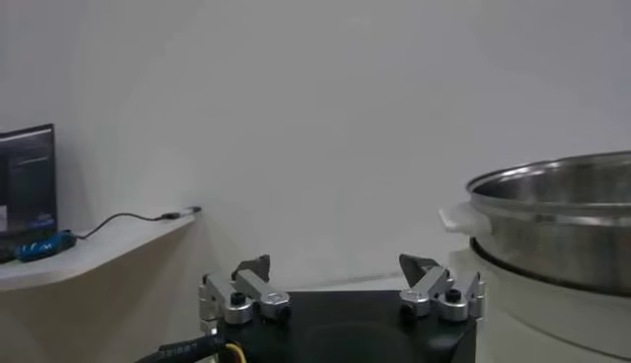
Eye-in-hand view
Depth of the spot at pixel (196, 39) from the viewer? Measure in inches.
Around 27.7 inches
The spot at pixel (199, 240) nearer to the lens than the spot at pixel (559, 117)? Yes or no?
No
distance from camera to the spot at pixel (557, 22)? Measure in inches.
Around 24.0 inches
Compute the depth of the spot at pixel (24, 260) in camera coordinates. Measure in inches.
Around 19.3 inches
Please estimate how far the spot at pixel (24, 260) lies from the spot at pixel (251, 137). Measure in inches.
Around 17.1 inches
Now find how far the spot at pixel (199, 240) is from the spot at pixel (559, 117). Measure in inches.
Around 31.6 inches
